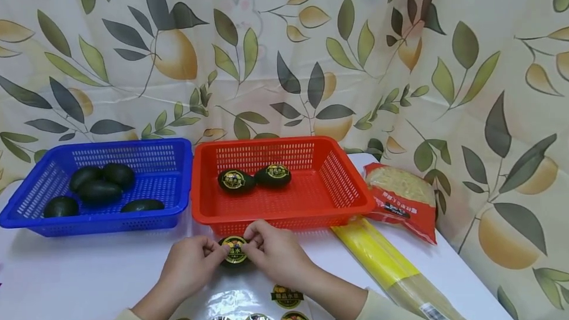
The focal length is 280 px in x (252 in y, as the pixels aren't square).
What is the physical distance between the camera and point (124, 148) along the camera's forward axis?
0.669 meters

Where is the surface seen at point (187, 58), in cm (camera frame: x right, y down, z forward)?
(-19.9, -23.4, 55.5)

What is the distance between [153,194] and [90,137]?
0.224 metres

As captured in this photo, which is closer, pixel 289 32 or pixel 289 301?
pixel 289 301

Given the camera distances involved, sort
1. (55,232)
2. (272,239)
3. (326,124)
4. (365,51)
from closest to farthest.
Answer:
(272,239), (55,232), (365,51), (326,124)

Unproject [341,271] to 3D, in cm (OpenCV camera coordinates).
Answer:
(11.6, 26.1, 62.7)

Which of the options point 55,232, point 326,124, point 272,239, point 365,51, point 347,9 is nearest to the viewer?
point 272,239

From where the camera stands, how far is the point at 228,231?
1.869 feet

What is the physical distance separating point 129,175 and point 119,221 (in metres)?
0.187

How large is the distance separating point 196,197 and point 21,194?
0.360m

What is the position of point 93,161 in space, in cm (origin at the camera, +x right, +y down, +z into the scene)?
(-48.4, 0.4, 65.2)

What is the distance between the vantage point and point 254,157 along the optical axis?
0.838 m

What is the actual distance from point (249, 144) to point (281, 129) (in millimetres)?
93

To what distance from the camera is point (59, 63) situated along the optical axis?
0.494 metres

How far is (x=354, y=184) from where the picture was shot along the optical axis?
60.9 centimetres

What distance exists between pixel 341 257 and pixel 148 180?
1.655 ft

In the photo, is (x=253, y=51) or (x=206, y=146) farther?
(x=206, y=146)

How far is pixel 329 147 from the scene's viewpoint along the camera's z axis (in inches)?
28.35

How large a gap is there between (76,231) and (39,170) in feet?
0.627

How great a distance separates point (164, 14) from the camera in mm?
489

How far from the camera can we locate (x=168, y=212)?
1.634 ft

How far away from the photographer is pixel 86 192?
58.3 cm

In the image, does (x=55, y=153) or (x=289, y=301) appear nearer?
(x=289, y=301)
